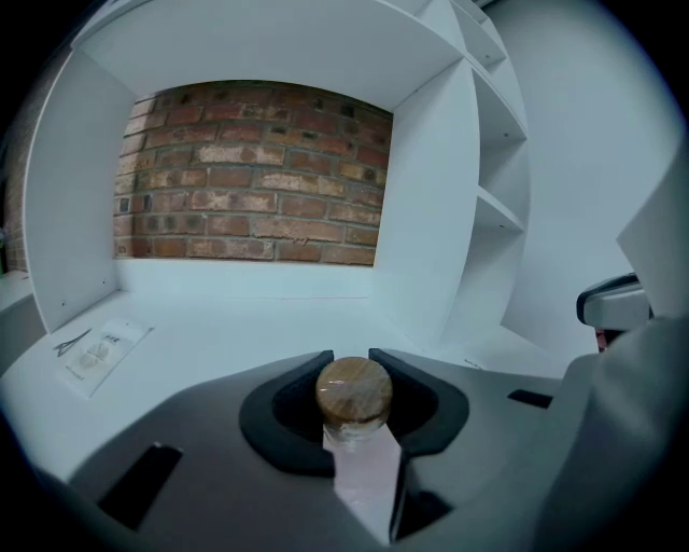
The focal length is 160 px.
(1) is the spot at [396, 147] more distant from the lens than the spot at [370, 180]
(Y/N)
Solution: N
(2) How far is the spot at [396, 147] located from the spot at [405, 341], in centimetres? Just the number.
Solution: 40.7
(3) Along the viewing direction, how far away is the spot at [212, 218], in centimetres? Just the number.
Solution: 31.8
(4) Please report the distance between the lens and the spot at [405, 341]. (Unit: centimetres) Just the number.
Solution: 25.8
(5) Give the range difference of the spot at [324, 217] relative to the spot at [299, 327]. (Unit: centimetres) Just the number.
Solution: 14.9
